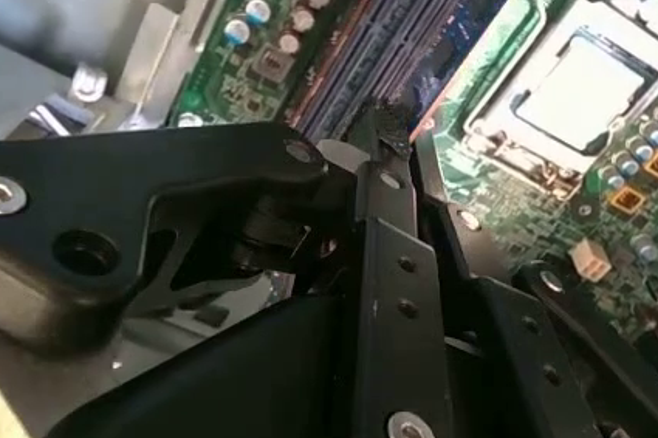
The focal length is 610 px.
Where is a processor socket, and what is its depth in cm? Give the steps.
Location: (584, 76)
Edges: (503, 168), (634, 21)
Size in pixels = √((634 − 503)² + (168 − 21)²) = 197 px
Physical size ≈ 6.7 cm
Distance from the camera = focal length × physical size ÷ size in pixels = 610 × 6.7 ÷ 197 = 20.7 cm
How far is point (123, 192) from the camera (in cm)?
8.0
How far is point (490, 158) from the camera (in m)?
0.226
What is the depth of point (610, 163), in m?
0.225
